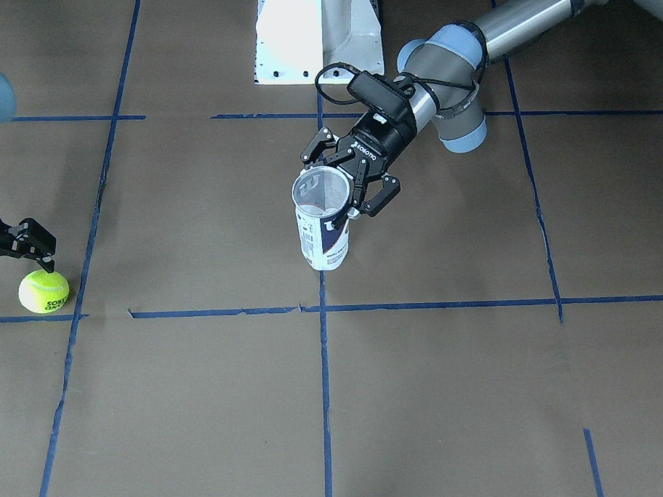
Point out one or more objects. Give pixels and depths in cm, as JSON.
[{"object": "clear tennis ball can", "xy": [320, 192], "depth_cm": 73.8}, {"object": "white pedestal column with base", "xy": [303, 30], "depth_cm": 100.4}]
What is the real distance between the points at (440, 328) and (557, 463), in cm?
26.1
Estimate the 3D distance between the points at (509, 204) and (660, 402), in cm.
40.4
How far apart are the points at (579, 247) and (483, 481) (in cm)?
43.9
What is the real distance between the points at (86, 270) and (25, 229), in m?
0.176
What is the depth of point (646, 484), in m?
0.748
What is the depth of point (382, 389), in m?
0.787
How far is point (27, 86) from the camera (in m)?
0.991
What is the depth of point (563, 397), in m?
0.790
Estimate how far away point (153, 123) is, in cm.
97.0
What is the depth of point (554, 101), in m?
1.037
